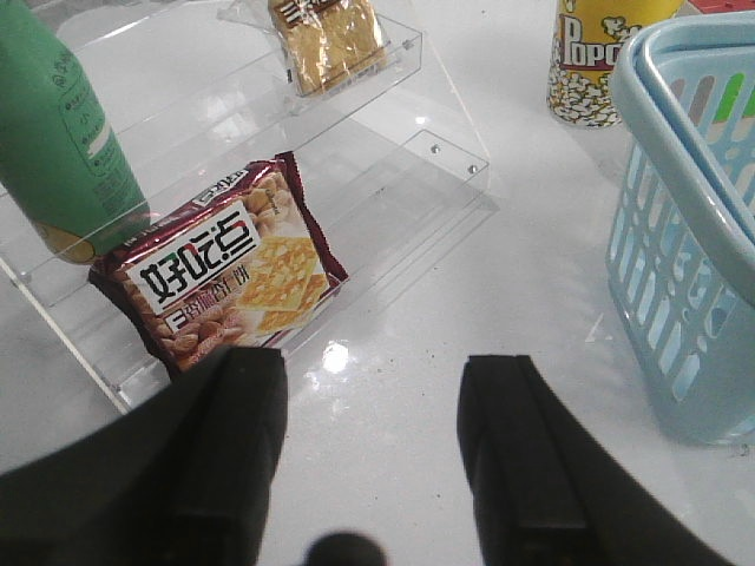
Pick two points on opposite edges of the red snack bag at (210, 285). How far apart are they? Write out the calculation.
Real span: about 13.7 cm
Opposite edges: (139, 332), (313, 219)
Span in pixels = sqrt((313 - 139)^2 + (332 - 219)^2) = 207 px
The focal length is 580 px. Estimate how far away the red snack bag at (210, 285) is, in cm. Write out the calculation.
Distance = focal length * real span / span in pixels = 580 * 13.7 / 207 = 38.4 cm
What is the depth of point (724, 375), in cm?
30.6
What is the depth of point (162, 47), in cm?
73.7
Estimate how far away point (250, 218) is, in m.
0.370
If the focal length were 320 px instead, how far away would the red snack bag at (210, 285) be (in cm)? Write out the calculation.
Distance = focal length * real span / span in pixels = 320 * 13.7 / 207 = 21.2 cm
